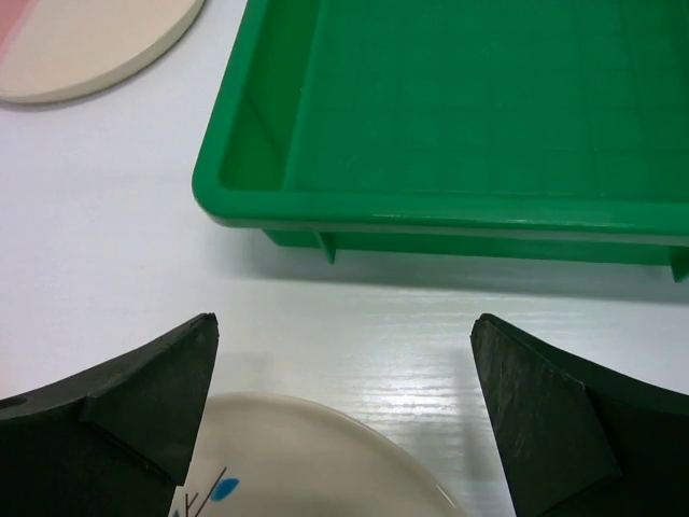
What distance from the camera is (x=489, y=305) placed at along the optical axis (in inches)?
7.34

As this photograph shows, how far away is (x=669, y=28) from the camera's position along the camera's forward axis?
0.231 meters

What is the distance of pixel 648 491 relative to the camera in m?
0.065

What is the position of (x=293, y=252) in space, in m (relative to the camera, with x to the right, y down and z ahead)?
(-0.029, -0.006, 0.210)

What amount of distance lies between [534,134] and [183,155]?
0.636 ft

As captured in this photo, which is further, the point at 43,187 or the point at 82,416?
the point at 43,187

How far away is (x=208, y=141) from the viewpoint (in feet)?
0.575

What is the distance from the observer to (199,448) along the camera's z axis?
0.564 ft

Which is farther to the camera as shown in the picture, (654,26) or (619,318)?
(654,26)

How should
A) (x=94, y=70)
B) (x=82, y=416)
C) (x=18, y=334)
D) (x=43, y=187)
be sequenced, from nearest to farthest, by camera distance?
(x=82, y=416) < (x=18, y=334) < (x=43, y=187) < (x=94, y=70)

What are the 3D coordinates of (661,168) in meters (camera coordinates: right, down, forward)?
(0.148, -0.046, 0.201)

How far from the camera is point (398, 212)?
15.6cm

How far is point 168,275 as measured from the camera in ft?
0.705

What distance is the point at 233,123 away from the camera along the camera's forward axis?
0.585 ft

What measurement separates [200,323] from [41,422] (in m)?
0.071

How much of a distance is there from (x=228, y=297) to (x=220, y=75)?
15.0 centimetres

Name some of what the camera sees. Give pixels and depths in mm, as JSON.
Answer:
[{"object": "bin", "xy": [484, 108], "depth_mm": 227}]

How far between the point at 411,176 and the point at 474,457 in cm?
13.3
